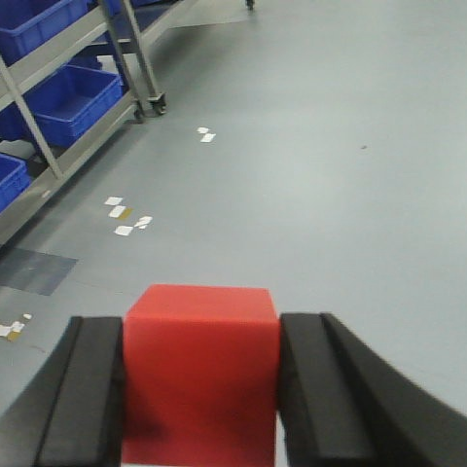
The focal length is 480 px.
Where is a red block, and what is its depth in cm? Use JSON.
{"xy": [201, 380], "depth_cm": 10.4}
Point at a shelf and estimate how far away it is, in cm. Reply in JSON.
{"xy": [35, 69], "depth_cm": 155.9}
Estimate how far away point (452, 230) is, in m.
1.474
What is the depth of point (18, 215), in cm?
152.7
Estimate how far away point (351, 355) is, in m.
0.094
